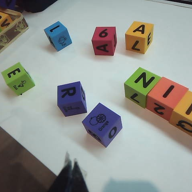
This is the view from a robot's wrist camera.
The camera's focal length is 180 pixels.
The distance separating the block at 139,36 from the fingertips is 394 mm.
